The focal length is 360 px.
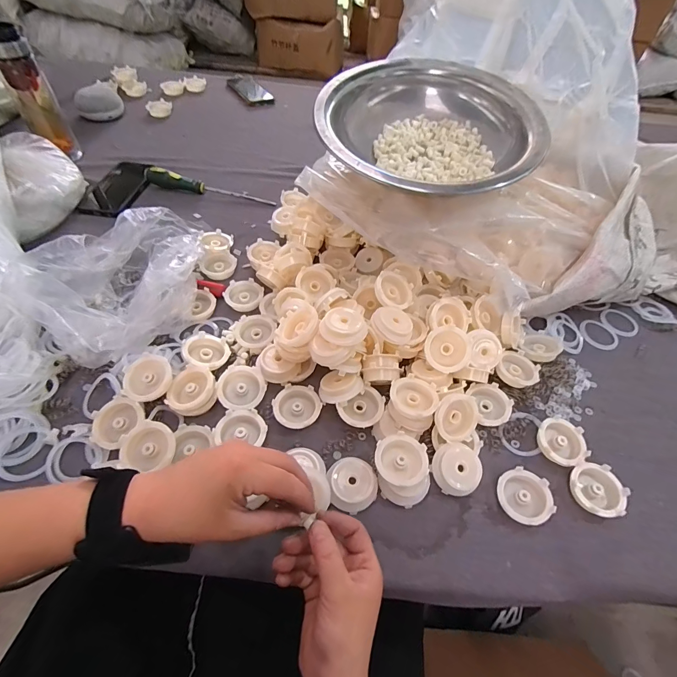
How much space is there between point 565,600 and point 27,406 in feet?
1.911

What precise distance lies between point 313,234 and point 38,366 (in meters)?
0.379

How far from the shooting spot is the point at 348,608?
249mm

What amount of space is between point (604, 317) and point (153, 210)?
690 mm

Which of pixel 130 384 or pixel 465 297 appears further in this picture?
pixel 465 297

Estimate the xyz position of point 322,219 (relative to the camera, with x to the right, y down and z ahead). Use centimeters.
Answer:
(-2.5, -18.3, 55.7)

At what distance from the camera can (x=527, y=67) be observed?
0.525m

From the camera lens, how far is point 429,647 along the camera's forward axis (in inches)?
25.43

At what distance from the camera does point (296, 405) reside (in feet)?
1.372

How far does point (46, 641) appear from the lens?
39.9 cm

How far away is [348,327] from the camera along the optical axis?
15.83 inches

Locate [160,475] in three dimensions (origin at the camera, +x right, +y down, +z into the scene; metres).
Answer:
(-0.125, 0.097, 0.254)

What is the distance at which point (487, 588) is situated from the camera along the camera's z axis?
1.073 ft

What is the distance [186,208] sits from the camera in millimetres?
665

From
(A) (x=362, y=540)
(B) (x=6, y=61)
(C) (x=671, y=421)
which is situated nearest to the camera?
(A) (x=362, y=540)

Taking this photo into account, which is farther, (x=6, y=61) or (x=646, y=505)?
(x=6, y=61)

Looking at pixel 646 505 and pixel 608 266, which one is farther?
pixel 608 266

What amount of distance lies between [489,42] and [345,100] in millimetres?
245

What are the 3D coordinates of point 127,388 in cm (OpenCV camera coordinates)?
(-23.2, 5.6, 40.0)

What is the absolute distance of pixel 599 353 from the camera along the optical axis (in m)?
0.506

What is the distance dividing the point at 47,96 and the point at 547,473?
0.998m

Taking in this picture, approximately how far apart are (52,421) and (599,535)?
0.593m

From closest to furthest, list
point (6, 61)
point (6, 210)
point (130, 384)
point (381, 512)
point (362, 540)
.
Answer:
point (362, 540), point (381, 512), point (130, 384), point (6, 210), point (6, 61)
